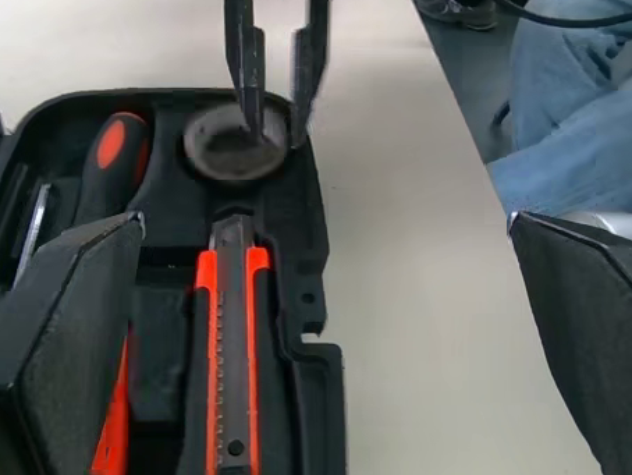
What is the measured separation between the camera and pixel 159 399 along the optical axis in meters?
0.183

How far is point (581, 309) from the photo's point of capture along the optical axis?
3.26 inches

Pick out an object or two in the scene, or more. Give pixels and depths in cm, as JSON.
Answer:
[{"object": "tape roll", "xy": [238, 139], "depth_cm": 26.0}]

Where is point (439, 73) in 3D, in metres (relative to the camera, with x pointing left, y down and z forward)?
(-0.075, -0.100, 0.335)

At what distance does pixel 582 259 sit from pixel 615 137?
839 mm

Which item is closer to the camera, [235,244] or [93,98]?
[235,244]

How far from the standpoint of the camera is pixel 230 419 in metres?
0.177

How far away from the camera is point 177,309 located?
7.91 inches

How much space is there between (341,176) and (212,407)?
13.8cm

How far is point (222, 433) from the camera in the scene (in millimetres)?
174

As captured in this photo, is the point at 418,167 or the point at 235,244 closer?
the point at 235,244

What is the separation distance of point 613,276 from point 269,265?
0.509ft

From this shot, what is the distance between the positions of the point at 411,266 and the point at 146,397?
0.402ft

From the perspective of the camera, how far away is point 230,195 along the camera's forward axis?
242 mm

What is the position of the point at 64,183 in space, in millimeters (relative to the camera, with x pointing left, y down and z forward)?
(116, -25, 247)

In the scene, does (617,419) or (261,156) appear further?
(261,156)

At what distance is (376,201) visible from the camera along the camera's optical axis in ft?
0.876

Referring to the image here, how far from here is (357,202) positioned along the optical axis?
0.266 m
